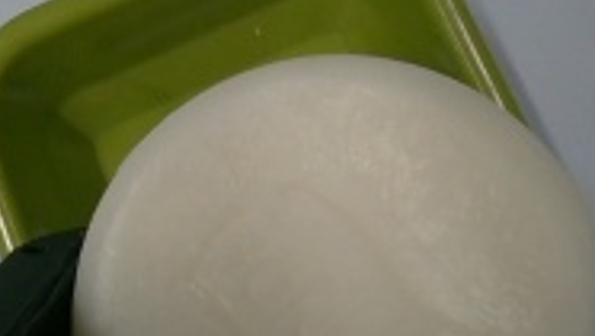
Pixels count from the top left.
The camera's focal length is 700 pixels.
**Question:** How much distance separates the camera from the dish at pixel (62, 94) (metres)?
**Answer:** That's 0.137 m.

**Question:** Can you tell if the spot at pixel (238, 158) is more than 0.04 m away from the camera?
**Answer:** yes

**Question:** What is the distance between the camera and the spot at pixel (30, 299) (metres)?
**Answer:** Estimated at 0.074 m.

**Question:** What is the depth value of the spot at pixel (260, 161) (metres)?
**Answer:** The spot at pixel (260, 161) sits about 0.076 m away.

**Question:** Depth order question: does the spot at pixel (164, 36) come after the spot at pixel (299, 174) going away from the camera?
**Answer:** yes

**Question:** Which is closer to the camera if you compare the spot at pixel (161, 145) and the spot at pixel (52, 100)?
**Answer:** The spot at pixel (161, 145), I think.

